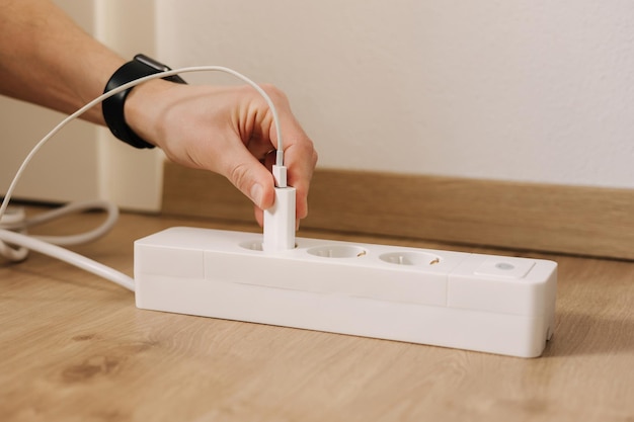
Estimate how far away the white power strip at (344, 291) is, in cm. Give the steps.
Opposite edges: (134, 270), (553, 310)
Actual size ~ 32.8 cm
Size in pixels = sqrt((553 - 134)**2 + (310 - 270)**2) = 421 px
Focal length ~ 790 px
Distance = focal length * actual size / size in pixels = 790 * 32.8 / 421 = 61.5 cm
